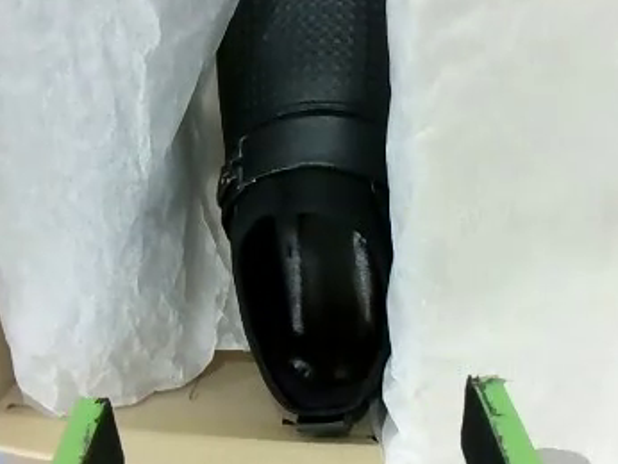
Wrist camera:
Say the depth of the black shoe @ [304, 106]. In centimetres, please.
20.8
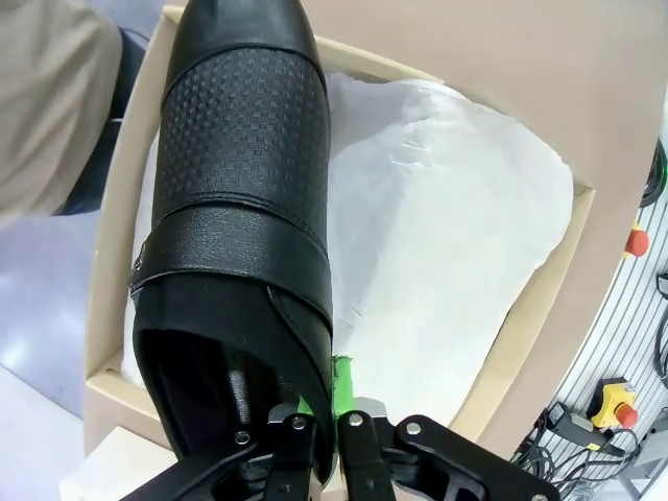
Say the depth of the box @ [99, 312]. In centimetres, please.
31.7
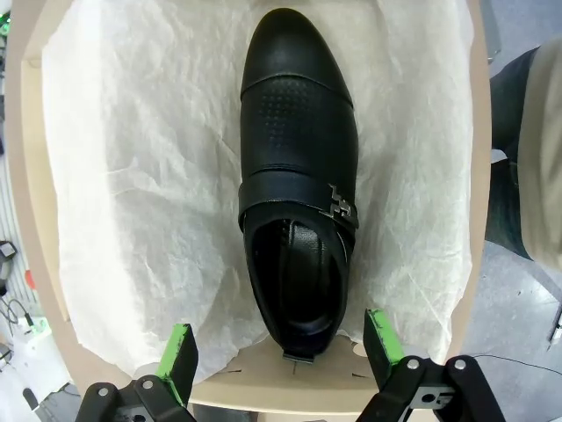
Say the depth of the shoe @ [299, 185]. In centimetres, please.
15.5
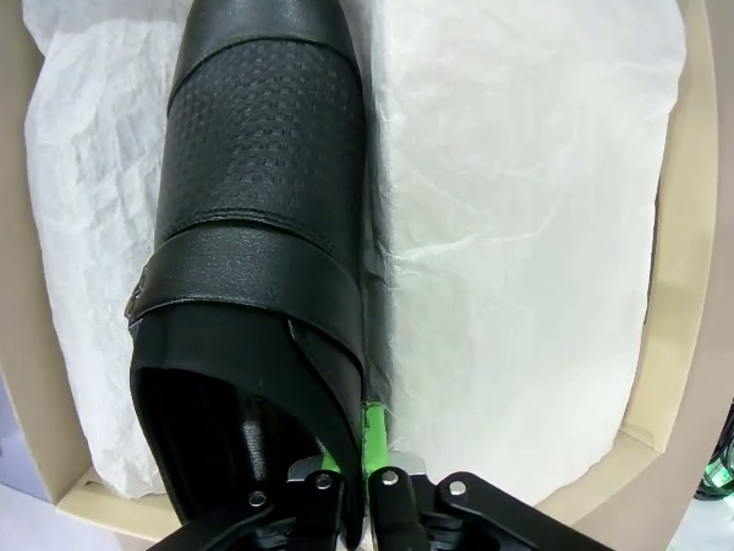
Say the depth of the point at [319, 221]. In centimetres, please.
10.7
